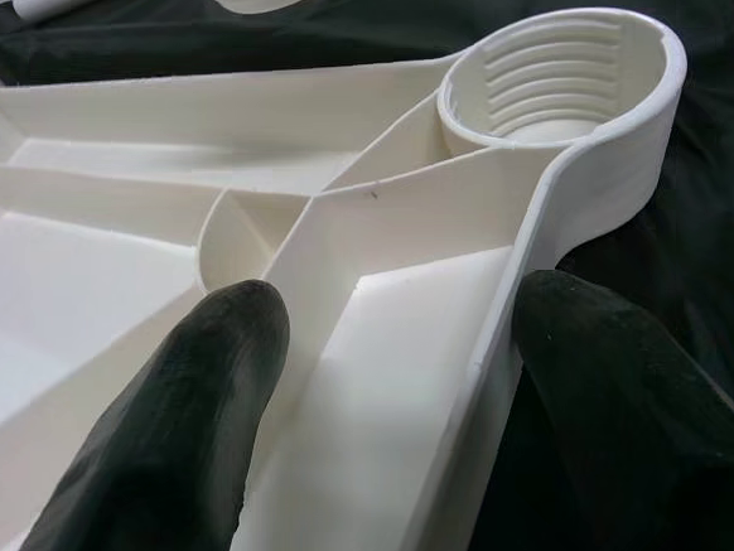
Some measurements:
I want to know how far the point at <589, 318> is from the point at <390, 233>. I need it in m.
0.074
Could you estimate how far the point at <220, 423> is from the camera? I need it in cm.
6.2
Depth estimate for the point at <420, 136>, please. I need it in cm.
16.0
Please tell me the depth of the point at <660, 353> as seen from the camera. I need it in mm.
66
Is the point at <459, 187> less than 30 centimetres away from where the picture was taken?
yes
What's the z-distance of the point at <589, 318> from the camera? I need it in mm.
76
